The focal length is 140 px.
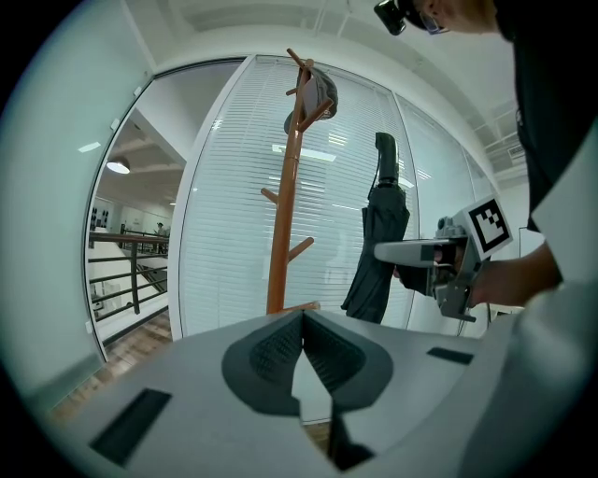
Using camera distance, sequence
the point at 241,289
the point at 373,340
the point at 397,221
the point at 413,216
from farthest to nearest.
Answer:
the point at 413,216
the point at 241,289
the point at 397,221
the point at 373,340

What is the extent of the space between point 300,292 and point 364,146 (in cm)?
74.6

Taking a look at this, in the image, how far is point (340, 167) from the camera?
56.2cm

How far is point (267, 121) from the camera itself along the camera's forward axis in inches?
20.82

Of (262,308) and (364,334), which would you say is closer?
(364,334)

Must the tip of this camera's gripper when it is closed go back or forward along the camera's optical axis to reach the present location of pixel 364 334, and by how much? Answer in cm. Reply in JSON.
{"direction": "back", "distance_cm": 4.7}

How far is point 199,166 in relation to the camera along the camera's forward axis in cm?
46.7

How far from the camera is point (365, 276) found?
0.658 feet

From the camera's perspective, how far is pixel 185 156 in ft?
5.139

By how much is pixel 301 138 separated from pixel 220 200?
372 millimetres

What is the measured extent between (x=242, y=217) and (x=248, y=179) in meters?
0.152

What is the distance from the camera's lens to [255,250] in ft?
1.606

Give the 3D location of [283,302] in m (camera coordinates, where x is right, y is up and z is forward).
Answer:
(-0.030, -0.122, 0.253)

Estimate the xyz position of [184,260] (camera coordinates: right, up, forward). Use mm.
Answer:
(-429, -80, 438)

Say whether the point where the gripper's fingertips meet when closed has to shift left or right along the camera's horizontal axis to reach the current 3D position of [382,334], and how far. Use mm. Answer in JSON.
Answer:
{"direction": "right", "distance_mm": 37}

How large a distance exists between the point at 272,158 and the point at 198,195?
1.071 ft

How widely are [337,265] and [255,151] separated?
0.568 metres

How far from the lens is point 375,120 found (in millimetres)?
628

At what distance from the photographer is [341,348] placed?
0.063m

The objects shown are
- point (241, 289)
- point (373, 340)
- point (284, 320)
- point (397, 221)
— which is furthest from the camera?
point (241, 289)

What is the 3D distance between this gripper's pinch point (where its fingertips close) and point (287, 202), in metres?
0.194

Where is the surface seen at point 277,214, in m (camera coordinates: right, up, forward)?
(-0.042, 0.046, 0.259)

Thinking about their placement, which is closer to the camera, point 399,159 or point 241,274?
point 241,274

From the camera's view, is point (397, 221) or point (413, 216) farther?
point (413, 216)

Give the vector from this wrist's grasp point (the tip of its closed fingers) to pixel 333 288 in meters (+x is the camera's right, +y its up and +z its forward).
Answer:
(0.122, -0.139, 0.412)

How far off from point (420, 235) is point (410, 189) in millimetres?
252

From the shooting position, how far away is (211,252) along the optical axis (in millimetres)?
461
